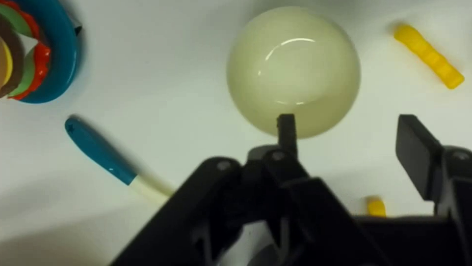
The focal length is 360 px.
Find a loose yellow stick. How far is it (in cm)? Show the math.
Location: (429, 56)
Edge pixels: (394, 23), (459, 84)
Size in the image = √((459 - 394)² + (84 - 23)²) = 89 px
True size ≈ 5.7 cm
Distance from the camera = focal length · true size / size in the image = 360 · 5.7 / 89 = 23.1 cm
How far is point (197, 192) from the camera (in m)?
0.104
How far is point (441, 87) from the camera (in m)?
0.247
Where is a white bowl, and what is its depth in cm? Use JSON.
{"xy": [294, 66], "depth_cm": 22.8}
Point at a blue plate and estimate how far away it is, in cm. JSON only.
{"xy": [53, 79], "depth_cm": 27.9}
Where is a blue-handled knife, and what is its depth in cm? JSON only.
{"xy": [99, 150], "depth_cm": 29.3}
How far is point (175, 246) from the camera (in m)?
0.085
